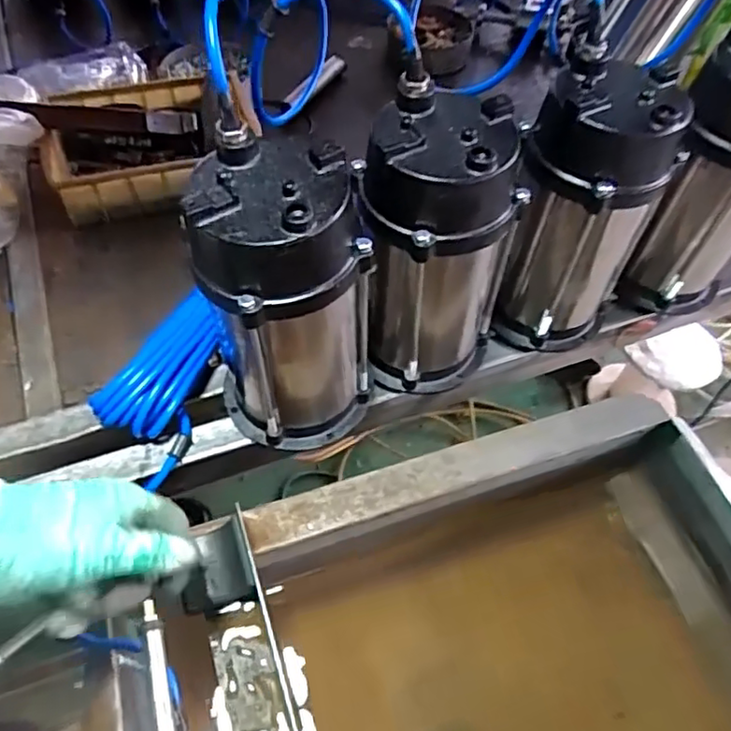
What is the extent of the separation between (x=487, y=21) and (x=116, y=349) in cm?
77.6

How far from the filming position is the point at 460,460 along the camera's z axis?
0.586 m

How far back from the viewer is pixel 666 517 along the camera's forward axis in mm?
712

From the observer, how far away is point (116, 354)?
0.632 m

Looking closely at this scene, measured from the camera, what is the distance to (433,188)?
438 millimetres

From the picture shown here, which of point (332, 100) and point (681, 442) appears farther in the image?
point (332, 100)

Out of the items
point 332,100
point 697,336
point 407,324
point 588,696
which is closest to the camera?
point 407,324

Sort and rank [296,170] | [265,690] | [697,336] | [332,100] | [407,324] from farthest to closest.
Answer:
[697,336]
[332,100]
[407,324]
[265,690]
[296,170]

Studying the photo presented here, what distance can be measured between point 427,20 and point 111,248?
0.584m

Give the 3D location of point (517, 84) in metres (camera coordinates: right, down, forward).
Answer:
(0.232, -0.428, 0.959)

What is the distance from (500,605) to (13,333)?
0.610 m

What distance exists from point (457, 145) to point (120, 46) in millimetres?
634

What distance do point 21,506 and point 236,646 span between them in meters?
0.210

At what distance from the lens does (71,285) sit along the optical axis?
68.7 centimetres

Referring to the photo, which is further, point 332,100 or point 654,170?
point 332,100

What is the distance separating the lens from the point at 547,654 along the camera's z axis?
27.29 inches

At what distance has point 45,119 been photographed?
2.367 feet

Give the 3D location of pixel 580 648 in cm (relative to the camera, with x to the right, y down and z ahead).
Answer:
(23.4, 30.9, 68.7)

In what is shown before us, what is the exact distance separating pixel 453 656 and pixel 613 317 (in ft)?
1.370

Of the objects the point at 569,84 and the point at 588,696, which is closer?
the point at 569,84

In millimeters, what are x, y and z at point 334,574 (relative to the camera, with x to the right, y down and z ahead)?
(-33, 219, 658)

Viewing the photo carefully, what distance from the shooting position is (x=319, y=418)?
0.585 metres

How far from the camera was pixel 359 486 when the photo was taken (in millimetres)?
567
